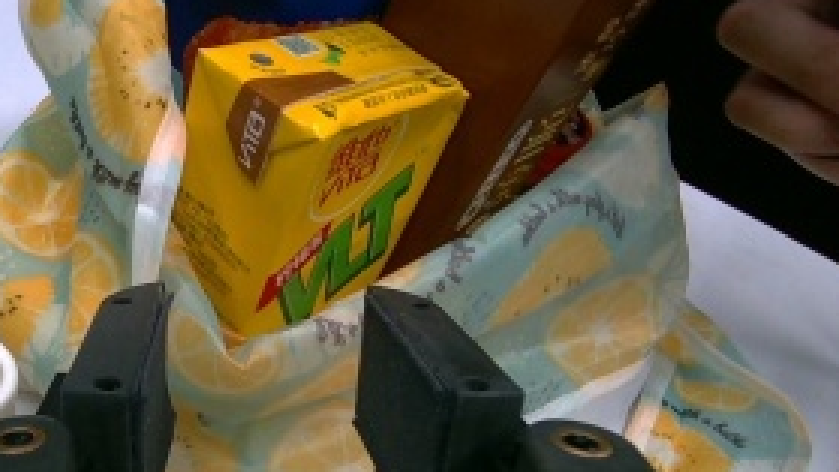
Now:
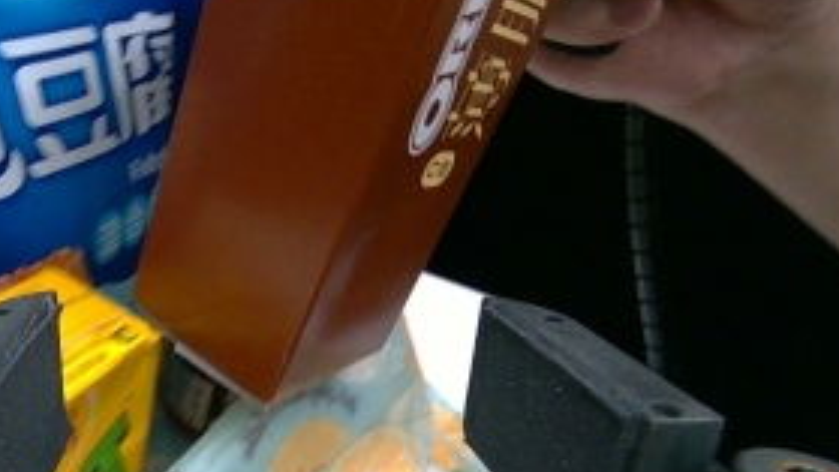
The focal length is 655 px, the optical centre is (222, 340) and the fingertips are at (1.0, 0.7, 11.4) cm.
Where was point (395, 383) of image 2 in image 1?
[663, 226]
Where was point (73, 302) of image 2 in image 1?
[393, 47]
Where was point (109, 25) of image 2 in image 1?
out of view
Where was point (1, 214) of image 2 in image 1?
out of view
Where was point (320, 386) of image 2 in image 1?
[594, 194]
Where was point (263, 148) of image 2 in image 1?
out of view
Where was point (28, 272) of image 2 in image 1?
[349, 21]
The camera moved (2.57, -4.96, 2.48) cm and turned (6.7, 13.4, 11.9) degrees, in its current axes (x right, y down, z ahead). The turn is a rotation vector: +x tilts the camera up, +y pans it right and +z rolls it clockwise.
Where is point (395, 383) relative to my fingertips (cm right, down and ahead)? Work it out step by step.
Same point in image 1: (663, 226)
Lens distortion: small
Corrected for the turn = (663, 226) rotated by (-6.7, -13.4, -11.9) degrees = (442, 249)
Shift in y = 249 - 383 = -134 px
Pixels from centre = 249 - 340 = -91 px
Depth = (focal length * move down - pixels from centre * move ahead) / shift = (655 * (-4.96) - (-91) * 2.48) / (-134) = (-3248.8 - (-225.68)) / (-134) = -3023.12 / (-134) = 22.6 cm
Right of the camera = (x - centre x) * depth / focal length = (395 - 222) * 22.6 / 655 = 6.0 cm
Down from the camera = (y - centre y) * depth / focal length = (383 - 340) * 22.6 / 655 = 1.5 cm
Offset = (right, down, depth) - fingertips = (6.0, 1.5, 22.6) - (1.0, 0.7, 11.4) = (5.0, 0.8, 11.2) cm
Between the fingers? no
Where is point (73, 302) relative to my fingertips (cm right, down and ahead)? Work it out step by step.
Same point in image 1: (393, 47)
Lens distortion: small
Corrected for the turn = (393, 47) rotated by (-6.7, -13.4, -11.9) degrees = (181, 128)
Shift in y = 128 - 302 = -174 px
Pixels from centre = 128 - 340 = -212 px
Depth = (focal length * move down - pixels from centre * move ahead) / shift = (655 * (-4.96) - (-212) * 2.48) / (-174) = (-3248.8 - (-525.76)) / (-174) = -2723.04 / (-174) = 15.6 cm
Right of the camera = (x - centre x) * depth / focal length = (73 - 222) * 15.6 / 655 = -3.5 cm
Down from the camera = (y - centre y) * depth / focal length = (302 - 340) * 15.6 / 655 = -0.9 cm
Offset = (right, down, depth) - fingertips = (-3.5, -0.9, 15.6) - (1.0, 0.7, 11.4) = (-4.5, -1.6, 4.2) cm
Between the fingers? no
